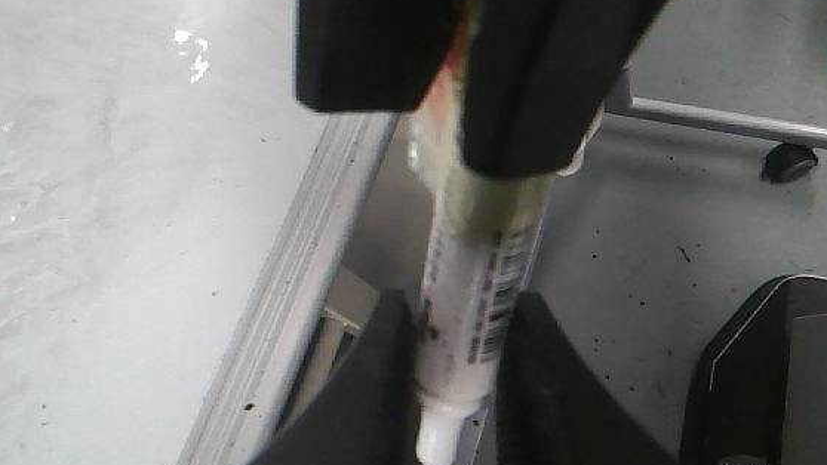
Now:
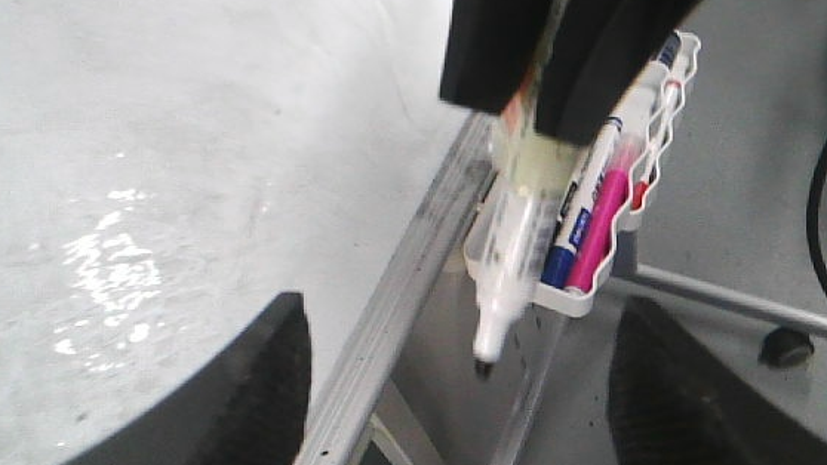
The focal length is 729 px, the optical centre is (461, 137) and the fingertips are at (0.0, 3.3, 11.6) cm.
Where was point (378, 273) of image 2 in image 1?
[297, 174]
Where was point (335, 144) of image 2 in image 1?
[216, 9]
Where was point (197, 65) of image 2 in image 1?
out of view
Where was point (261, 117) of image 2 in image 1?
out of view
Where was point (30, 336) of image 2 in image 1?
out of view
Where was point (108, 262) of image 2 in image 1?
out of view
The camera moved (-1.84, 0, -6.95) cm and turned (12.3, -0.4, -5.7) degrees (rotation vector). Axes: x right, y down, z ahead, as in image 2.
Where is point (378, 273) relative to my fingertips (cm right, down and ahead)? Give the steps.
Same point in image 1: (297, 174)
Lens distortion: small
Without the rotation = (297, 174) rotated by (-12.3, 0.4, 5.7) degrees = (286, 318)
Shift in x = 286 - 378 = -92 px
Pixels from centre = 286 - 461 = -175 px
Depth = (focal length · move right - pixels from centre · move ahead) / shift = (729 · (-1.84) - (-175) · (-6.95)) / (-92) = (-1341.36 - 1216.25) / (-92) = -2557.61 / (-92) = 27.8 cm
Right of the camera = (x - centre x) · depth / focal length = (378 - 461) · 27.8 / 729 = -3.2 cm
Down from the camera = (y - centre y) · depth / focal length = (273 - 137) · 27.8 / 729 = 5.2 cm
Offset = (right, down, depth) - fingertips = (-3.2, 5.2, 27.8) - (0.0, 3.3, 11.6) = (-3.2, 1.9, 16.2) cm
Would the fingertips close on that exact spot? no
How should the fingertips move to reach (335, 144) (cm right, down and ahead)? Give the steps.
Same point in image 1: (216, 9)
Lens distortion: small
Without the rotation = (216, 9) rotated by (-12.3, 0.4, 5.7) degrees = (232, 144)
Shift in x = 232 - 335 = -103 px
Pixels from centre = 232 - 461 = -229 px
Depth = (focal length · move right - pixels from centre · move ahead) / shift = (729 · (-1.84) - (-229) · (-6.95)) / (-103) = (-1341.36 - 1591.55) / (-103) = -2932.91 / (-103) = 28.5 cm
Right of the camera = (x - centre x) · depth / focal length = (335 - 461) · 28.5 / 729 = -4.9 cm
Down from the camera = (y - centre y) · depth / focal length = (144 - 137) · 28.5 / 729 = 0.3 cm
Offset = (right, down, depth) - fingertips = (-4.9, 0.3, 28.5) - (0.0, 3.3, 11.6) = (-4.9, -3.0, 16.9) cm
Would the fingertips close on that exact spot? no
